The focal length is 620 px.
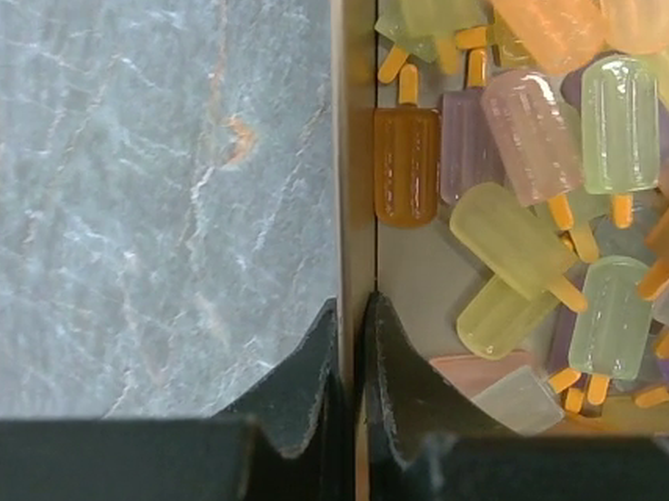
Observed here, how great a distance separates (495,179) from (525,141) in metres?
0.01

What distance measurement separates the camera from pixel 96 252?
27.4 cm

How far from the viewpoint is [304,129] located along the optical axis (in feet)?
0.68

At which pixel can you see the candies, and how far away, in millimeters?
(589,121), 149 millimeters

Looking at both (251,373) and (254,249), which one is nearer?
(254,249)

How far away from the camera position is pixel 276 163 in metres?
0.21

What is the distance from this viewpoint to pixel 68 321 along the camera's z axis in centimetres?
29.8

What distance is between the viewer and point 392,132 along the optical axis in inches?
6.39

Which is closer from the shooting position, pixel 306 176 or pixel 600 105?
pixel 600 105

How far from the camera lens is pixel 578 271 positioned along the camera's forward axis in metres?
0.17

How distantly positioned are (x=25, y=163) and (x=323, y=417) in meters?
0.25

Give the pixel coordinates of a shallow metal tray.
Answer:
[356, 88]

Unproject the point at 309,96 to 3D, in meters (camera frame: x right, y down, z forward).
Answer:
(-0.008, -0.051, 0.202)

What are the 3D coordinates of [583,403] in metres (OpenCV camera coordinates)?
(0.073, 0.045, 0.177)

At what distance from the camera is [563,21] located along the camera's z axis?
144 millimetres

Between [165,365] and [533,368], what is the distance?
6.54 inches

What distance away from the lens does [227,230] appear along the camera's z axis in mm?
235

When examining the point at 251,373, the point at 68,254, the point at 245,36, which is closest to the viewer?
the point at 245,36

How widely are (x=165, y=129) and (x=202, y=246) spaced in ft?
0.15
